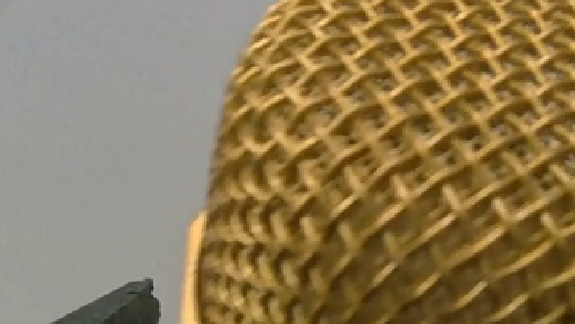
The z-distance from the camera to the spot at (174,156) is 0.211m.
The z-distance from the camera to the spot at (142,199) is 0.214m.
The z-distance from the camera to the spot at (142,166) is 0.208m.
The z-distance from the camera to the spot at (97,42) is 0.183m.
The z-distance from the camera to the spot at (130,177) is 0.208m.
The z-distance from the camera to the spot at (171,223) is 0.223m.
